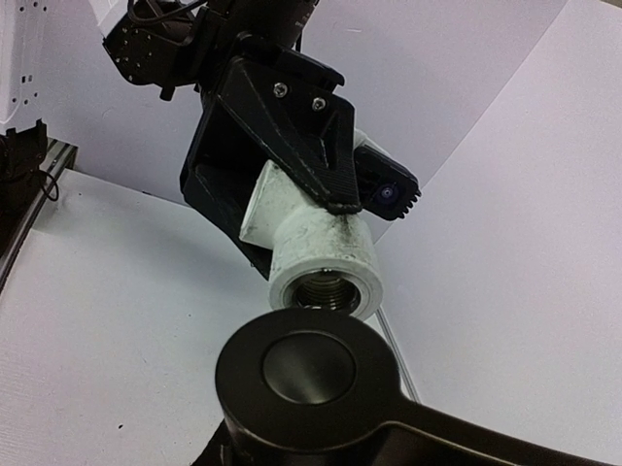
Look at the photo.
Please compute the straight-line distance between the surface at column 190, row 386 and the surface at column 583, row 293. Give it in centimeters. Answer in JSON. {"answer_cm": 61.3}
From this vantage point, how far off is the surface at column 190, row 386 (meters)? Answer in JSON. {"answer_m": 0.387}
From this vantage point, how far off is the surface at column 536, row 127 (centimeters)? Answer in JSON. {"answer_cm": 55.1}
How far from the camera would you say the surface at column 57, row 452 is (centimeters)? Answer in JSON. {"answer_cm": 22.9}
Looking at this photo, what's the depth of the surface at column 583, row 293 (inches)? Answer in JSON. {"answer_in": 16.1}
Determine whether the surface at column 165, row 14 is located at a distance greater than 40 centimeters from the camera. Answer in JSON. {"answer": false}
